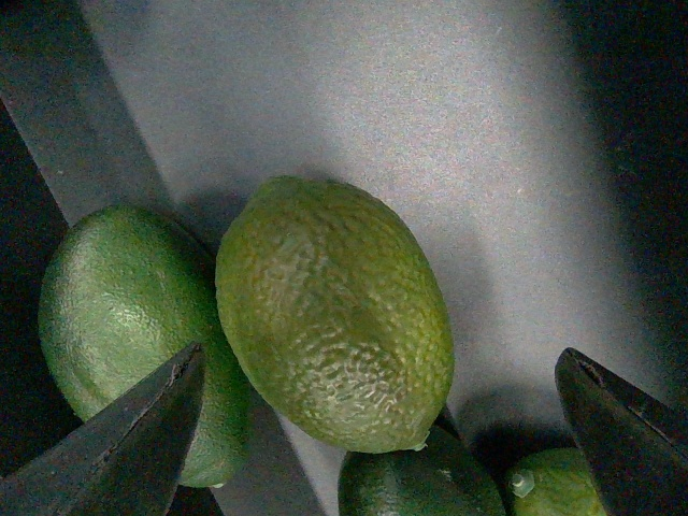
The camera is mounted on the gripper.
What is the true 3D distance from the point at (122, 49) to the point at (377, 385)? A rough figure will do.
approximately 14cm
Guess how far the point at (247, 103) is from the lens. A rough figure will do.
approximately 15cm
How much distance lies between the point at (657, 427) and the point at (337, 171), point to point? A rough figure will do.
approximately 12cm
Tell me how far it is between the point at (247, 103) and the point at (416, 417). A rough figure will do.
approximately 11cm
At what distance from the camera does the point at (337, 171) appear? A rough figure will do.
approximately 15cm
Please tell me the depth of the point at (122, 49) as seen from the camera. A rough figure will do.
approximately 14cm
depth from camera for the point at (657, 427)
A rough figure will do.
approximately 7cm
